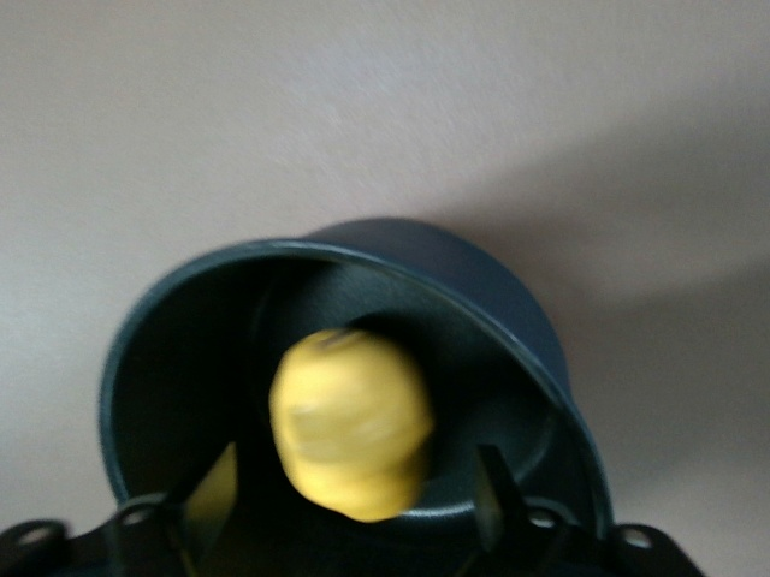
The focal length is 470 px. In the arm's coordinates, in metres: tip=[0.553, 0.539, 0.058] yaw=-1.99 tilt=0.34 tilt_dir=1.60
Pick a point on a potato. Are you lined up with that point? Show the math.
Potato: pixel (351, 423)
Where the gripper would land: (358, 458)
Gap right in the image ≈ -0.003 m
Gap up in the image ≈ 0.013 m
Image right, in the arm's axes = (cos(yaw), sin(yaw)) = (cos(-1.99), sin(-1.99)) = (-0.407, -0.913)
Image up, in the arm's axes = (-sin(yaw), cos(yaw)) = (0.913, -0.407)
Move = gap right · image right + gap up · image up = -0.003 · (-0.407, -0.913) + 0.013 · (0.913, -0.407) = (0.013, -0.003) m
New position = tip + move = (0.553, 0.539) + (0.013, -0.003) = (0.566, 0.536) m
Length of the move = √(0.013² + (-0.003)²) = 0.013 m
Lined up (within 0.02 m)? 0.013 < 0.02, so yes
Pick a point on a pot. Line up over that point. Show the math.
Pot: pixel (531, 349)
Where the gripper would land: (358, 458)
Gap right in the image ≈ 0.055 m
Gap up in the image ≈ 0.056 m
Image right, in the arm's axes = (cos(yaw), sin(yaw)) = (cos(-1.99), sin(-1.99)) = (-0.407, -0.913)
Image up, in the arm's axes = (-sin(yaw), cos(yaw)) = (0.913, -0.407)
Move = gap right · image right + gap up · image up = 0.055 · (-0.407, -0.913) + 0.056 · (0.913, -0.407) = (0.029, -0.073) m
New position = tip + move = (0.553, 0.539) + (0.029, -0.073) = (0.582, 0.466) m
Length of the move = √(0.029² + (-0.073)²) = 0.079 m
Already lined up (within 0.02 m)? 0.079 ≥ 0.02, so no
